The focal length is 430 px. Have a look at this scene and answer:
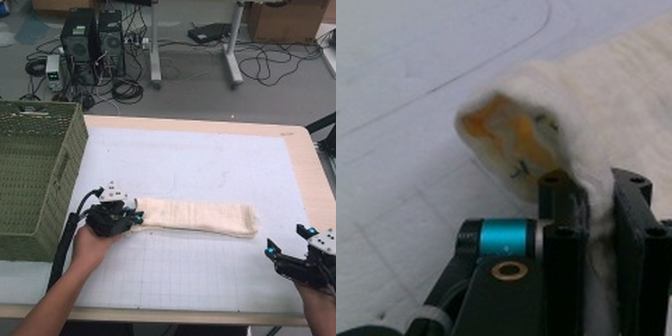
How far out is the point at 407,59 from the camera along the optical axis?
6.55 inches

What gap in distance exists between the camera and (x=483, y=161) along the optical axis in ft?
0.424

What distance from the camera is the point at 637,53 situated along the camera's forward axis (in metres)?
0.156

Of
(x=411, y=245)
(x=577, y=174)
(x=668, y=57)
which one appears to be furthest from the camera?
(x=668, y=57)

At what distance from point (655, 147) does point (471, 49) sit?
8.2cm

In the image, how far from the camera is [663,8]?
0.640ft

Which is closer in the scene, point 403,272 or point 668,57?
point 403,272

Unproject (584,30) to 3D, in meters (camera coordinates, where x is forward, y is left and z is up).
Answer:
(0.183, -0.035, 0.059)

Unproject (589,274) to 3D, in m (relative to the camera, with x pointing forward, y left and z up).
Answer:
(0.091, -0.019, -0.023)

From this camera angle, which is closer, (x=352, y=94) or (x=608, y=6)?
(x=352, y=94)

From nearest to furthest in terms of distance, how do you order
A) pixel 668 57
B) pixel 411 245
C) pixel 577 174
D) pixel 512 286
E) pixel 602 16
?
pixel 512 286, pixel 577 174, pixel 411 245, pixel 668 57, pixel 602 16

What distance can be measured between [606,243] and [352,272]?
70mm

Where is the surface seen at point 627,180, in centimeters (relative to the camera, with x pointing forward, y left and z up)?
(10.2, -3.1, -0.3)

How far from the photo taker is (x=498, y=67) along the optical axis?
16.7 centimetres

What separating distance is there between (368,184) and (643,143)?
3.48 inches

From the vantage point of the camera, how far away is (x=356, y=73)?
0.161 meters

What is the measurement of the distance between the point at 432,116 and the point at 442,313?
0.092m

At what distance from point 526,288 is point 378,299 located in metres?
0.062

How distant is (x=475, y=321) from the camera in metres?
0.060

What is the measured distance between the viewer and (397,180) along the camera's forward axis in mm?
136

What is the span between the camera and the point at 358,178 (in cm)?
13.6

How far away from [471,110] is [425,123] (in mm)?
39

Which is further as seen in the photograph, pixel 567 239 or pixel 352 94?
pixel 352 94
